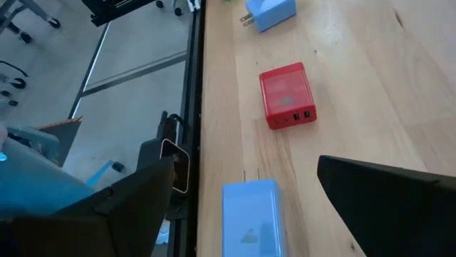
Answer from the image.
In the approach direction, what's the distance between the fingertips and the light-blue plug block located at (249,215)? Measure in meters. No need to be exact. ~0.05 meters
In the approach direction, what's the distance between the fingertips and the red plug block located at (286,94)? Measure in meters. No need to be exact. ~0.12 meters
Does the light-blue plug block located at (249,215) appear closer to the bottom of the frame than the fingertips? yes
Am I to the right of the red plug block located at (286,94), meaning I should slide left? no
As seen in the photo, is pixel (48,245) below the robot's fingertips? yes
